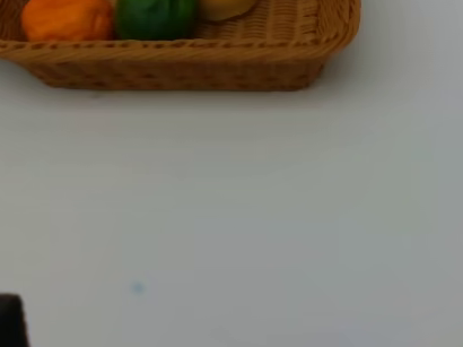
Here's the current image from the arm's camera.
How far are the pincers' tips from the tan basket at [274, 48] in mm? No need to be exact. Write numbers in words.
three hundred seventy-five millimetres

